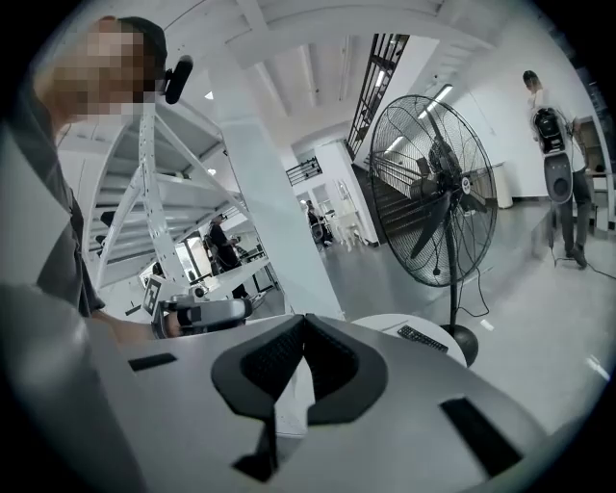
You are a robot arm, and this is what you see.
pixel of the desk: x=390, y=328
